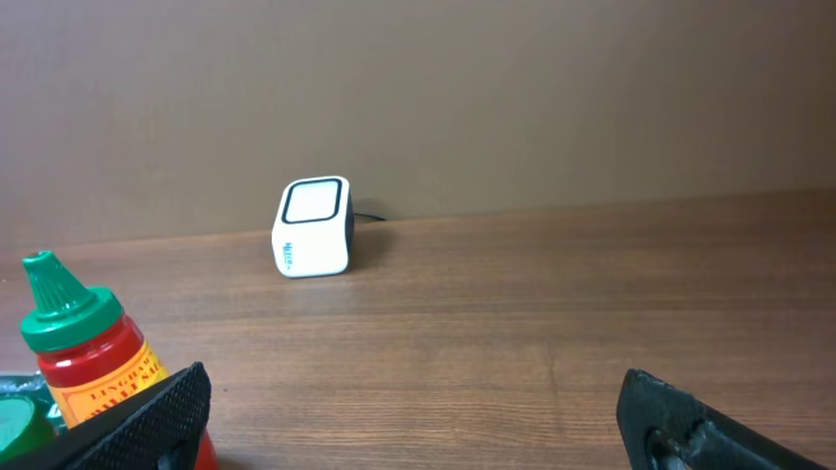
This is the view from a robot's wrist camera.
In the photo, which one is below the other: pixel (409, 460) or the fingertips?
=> Pixel (409, 460)
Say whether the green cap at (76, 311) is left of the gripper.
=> Yes
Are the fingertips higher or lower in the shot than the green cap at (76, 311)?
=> Lower
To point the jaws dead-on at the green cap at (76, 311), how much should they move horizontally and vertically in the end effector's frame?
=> 6.5 inches to the left; 1.9 inches down
